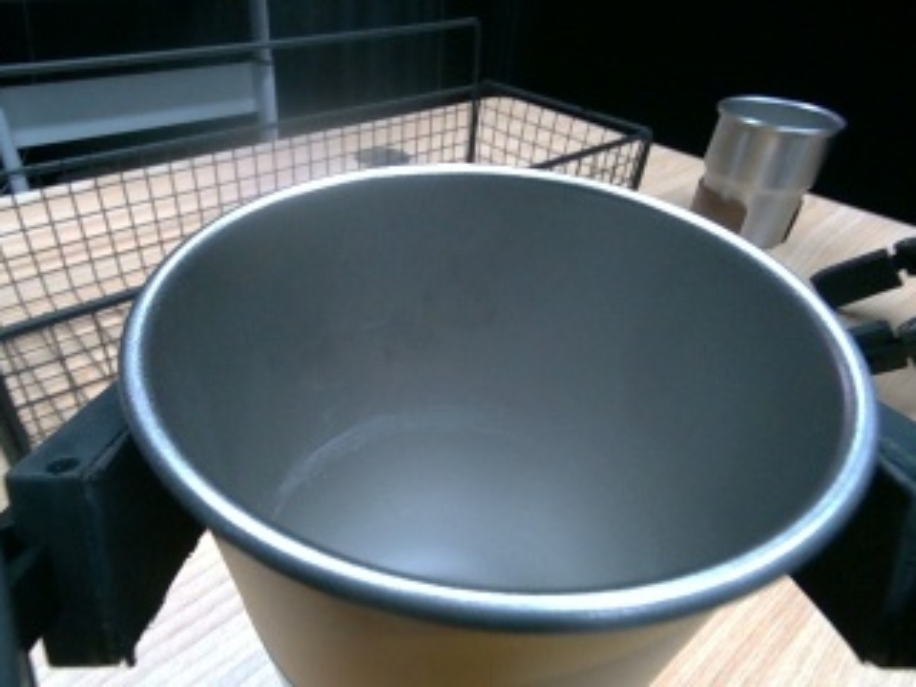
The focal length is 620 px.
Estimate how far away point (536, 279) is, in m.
0.10
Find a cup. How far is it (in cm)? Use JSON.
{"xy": [774, 133], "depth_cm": 38.2}
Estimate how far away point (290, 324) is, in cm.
9.5
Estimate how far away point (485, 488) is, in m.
0.12
